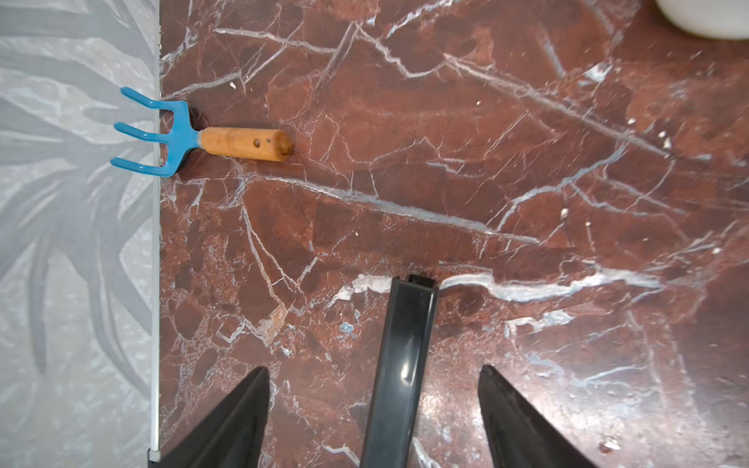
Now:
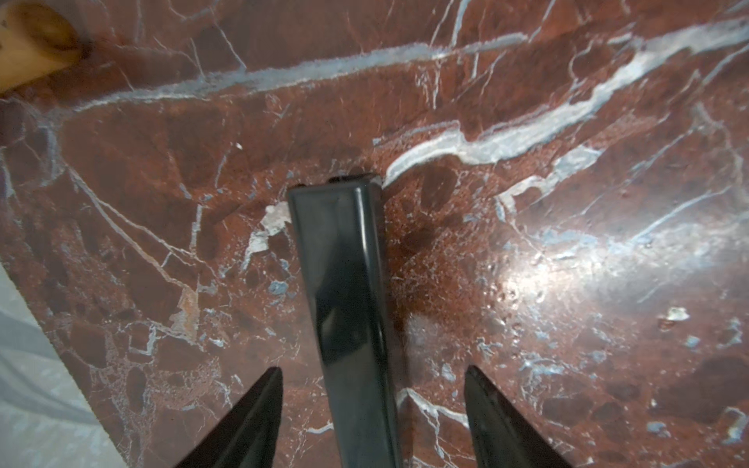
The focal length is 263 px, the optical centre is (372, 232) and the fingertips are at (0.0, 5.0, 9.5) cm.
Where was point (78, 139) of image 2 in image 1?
[258, 193]
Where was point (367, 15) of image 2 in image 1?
[455, 198]
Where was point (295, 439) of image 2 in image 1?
[312, 452]
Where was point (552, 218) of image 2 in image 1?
[538, 347]
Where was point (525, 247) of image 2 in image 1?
[518, 360]
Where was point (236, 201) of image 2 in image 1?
[341, 263]
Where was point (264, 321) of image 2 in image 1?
[327, 348]
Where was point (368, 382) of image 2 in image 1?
[402, 415]
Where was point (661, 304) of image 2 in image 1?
[601, 432]
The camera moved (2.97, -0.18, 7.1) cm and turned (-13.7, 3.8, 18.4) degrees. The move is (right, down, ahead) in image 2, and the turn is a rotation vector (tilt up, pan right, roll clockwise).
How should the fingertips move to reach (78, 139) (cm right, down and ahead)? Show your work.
Same point in image 1: (258, 193)
Lens distortion: small
Without the rotation = (258, 193) rotated by (13.7, -3.8, -18.4) degrees = (213, 169)
Disparity in x = 213 − 78 = 135 px
Pixels from centre = 213 − 372 = -159 px
Depth = (focal length × move right − pixels from centre × move ahead) / disparity = (263 × 2.97 − (-159) × 7.1) / 135 = (781.11 − (-1128.9)) / 135 = 1910.01 / 135 = 14.1 cm
Right of the camera ≈ -15.9 cm
Down from the camera ≈ -4.7 cm
Offset = (right, down, depth) − fingertips = (-15.9, -4.7, 14.1) − (0.0, 5.0, 9.5) = (-15.9, -9.7, 4.6) cm
Between the fingers? no
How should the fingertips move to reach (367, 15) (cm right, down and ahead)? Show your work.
Same point in image 1: (455, 198)
Lens distortion: small
Without the rotation = (455, 198) rotated by (13.7, -3.8, -18.4) degrees = (416, 109)
Disparity in y = 109 − 15 = 94 px
Pixels from centre = 109 − 232 = -123 px
Depth = (focal length × move down − pixels from centre × move ahead) / disparity = (263 × (-0.18) − (-123) × 7.1) / 94 = (-47.34 − (-873.3)) / 94 = 825.96 / 94 = 8.8 cm
Right of the camera ≈ -0.2 cm
Down from the camera ≈ -6.8 cm
Offset = (right, down, depth) − fingertips = (-0.2, -6.8, 8.8) − (0.0, 5.0, 9.5) = (-0.2, -11.8, -0.7) cm
Between the fingers? no
